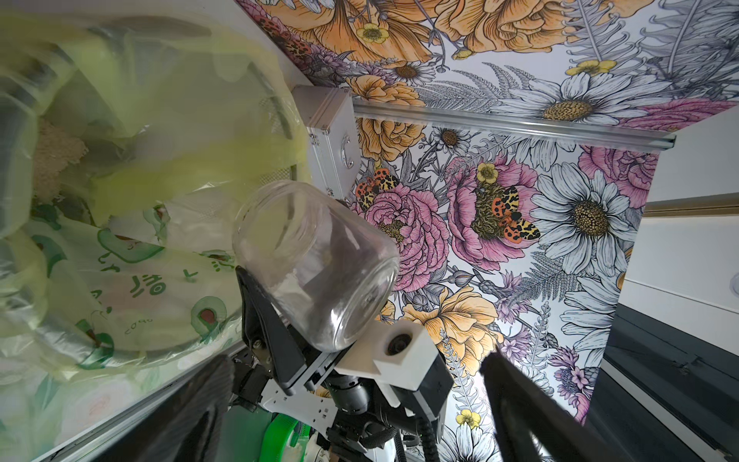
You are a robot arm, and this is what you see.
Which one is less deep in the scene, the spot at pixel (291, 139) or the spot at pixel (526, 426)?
the spot at pixel (526, 426)
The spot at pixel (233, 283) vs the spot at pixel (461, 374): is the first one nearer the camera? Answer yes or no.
yes
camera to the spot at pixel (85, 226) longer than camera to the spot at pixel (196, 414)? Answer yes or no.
yes
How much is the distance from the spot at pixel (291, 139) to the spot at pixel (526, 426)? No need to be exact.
0.28 metres
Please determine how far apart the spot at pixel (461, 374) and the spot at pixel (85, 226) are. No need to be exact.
0.96 metres
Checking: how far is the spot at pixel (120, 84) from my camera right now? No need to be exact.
0.15 metres
